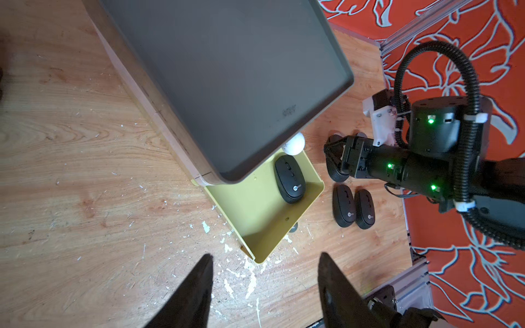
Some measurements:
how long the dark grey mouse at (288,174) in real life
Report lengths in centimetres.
About 9.6 centimetres
